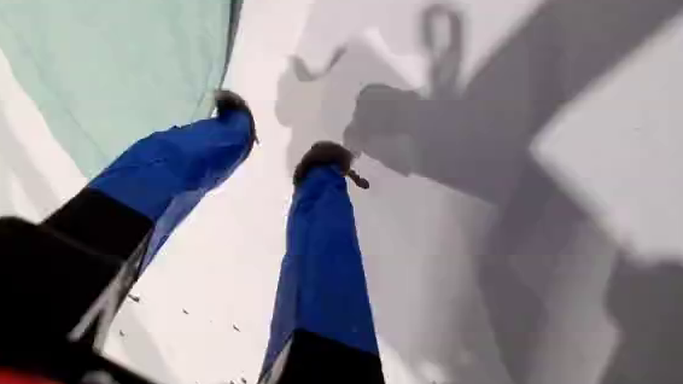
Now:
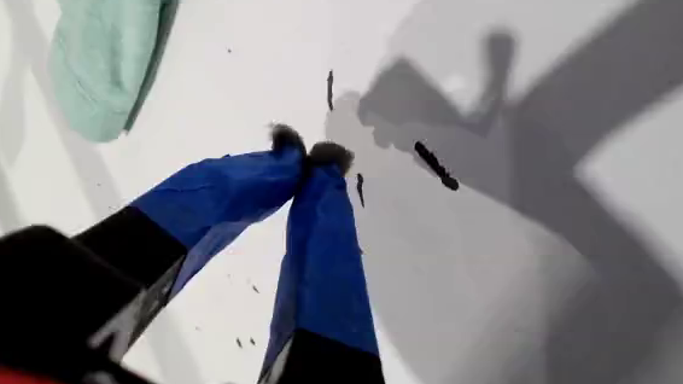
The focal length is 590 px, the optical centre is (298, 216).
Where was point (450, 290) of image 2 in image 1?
[389, 255]
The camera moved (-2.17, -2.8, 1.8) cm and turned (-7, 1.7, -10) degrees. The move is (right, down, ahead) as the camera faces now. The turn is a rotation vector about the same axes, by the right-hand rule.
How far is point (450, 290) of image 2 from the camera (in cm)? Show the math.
In image 1: (389, 255)
Lens distortion: small
With the camera's turn undone = (389, 255) rotated by (7, -1.7, 10) degrees = (369, 197)
Disparity in y = 197 − 290 = -93 px
Pixels from centre = 197 − 216 = -19 px
Depth = (focal length × move down − pixels from centre × move ahead) ÷ disparity = (590 × (-2.8) − (-19) × 1.8) ÷ (-93) = (-1652 − (-34.2)) ÷ (-93) = -1617.8 ÷ (-93) = 17.4 cm
